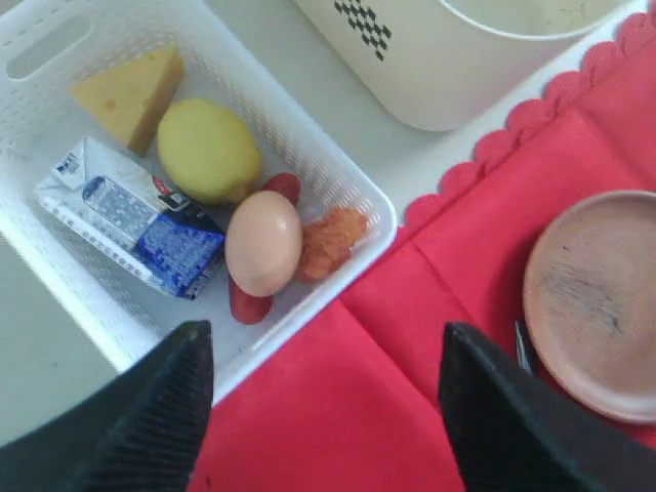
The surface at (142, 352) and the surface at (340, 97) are 21 cm apart.
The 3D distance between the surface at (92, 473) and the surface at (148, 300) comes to 26 cm.
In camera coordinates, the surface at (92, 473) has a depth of 6 cm.
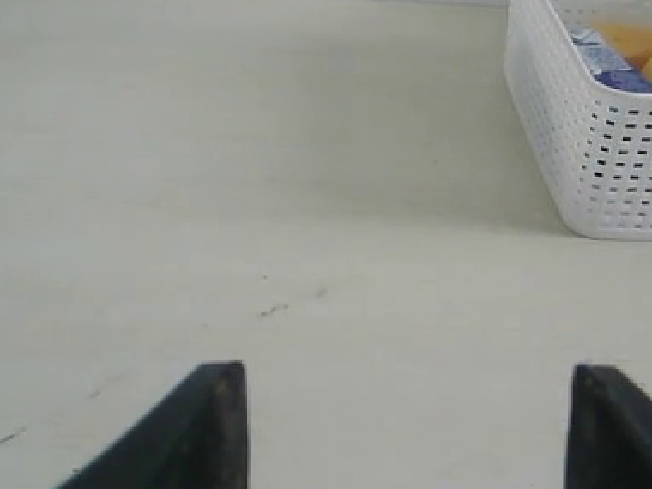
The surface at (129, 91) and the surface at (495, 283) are 26 cm apart.
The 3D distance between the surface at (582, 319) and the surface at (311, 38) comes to 31 cm.
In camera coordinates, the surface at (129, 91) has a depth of 52 cm.
